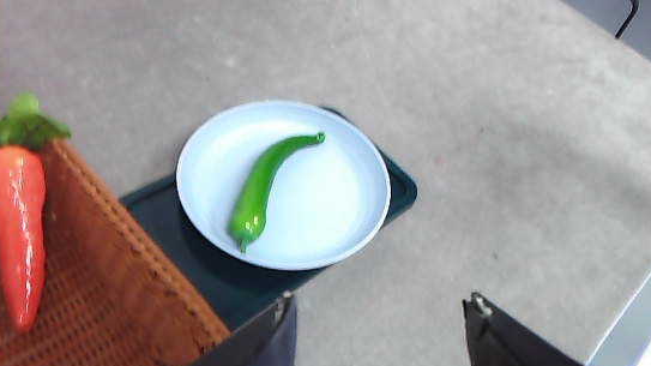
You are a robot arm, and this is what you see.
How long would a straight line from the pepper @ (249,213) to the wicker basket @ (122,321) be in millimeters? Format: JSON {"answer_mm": 134}
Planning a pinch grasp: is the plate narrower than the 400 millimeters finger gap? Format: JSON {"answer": true}
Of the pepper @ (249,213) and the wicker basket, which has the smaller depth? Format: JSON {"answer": "wicker basket"}
